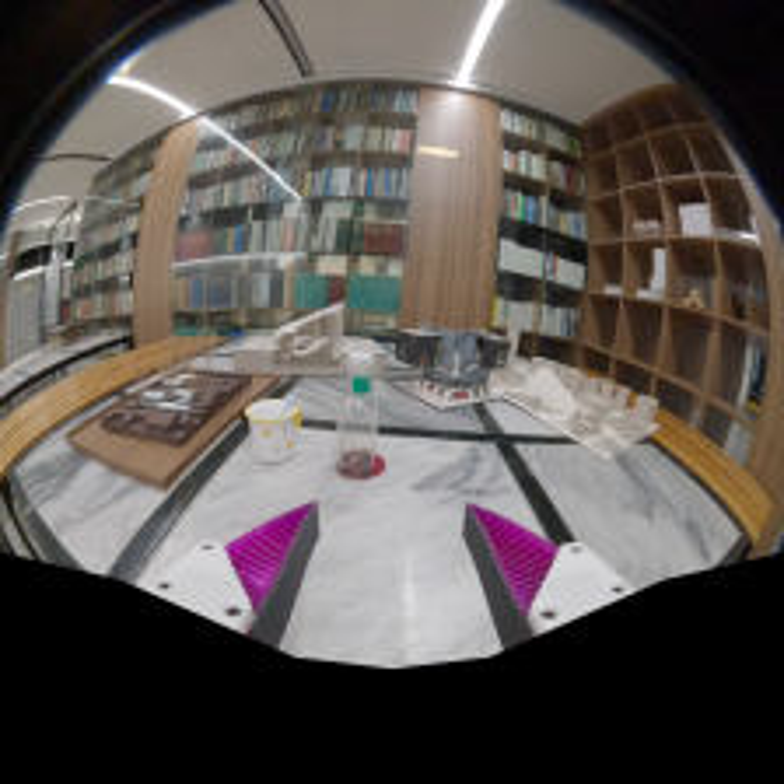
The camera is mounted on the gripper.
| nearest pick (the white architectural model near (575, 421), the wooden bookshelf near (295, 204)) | The white architectural model. |
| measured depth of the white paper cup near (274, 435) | 50.0 cm. |
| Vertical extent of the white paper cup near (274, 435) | 9.1 cm. |
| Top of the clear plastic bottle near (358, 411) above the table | 19.9 cm. |
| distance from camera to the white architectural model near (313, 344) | 106.4 cm. |
